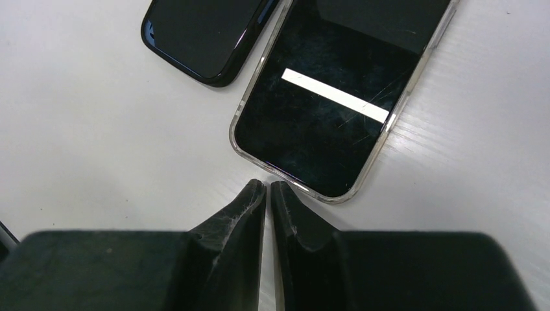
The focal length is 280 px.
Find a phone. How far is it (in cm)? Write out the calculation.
Pixel: (350, 48)
Edge pixels: (271, 37), (402, 107)
Apparent size = √((402 - 271)² + (107 - 37)²) = 149 px
Physical size ≈ 7.6 cm
Distance from the camera = focal length × physical size / apparent size = 280 × 7.6 / 149 = 14.3 cm
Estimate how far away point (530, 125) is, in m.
0.117
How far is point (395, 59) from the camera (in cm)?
12.8
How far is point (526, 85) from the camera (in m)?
0.118
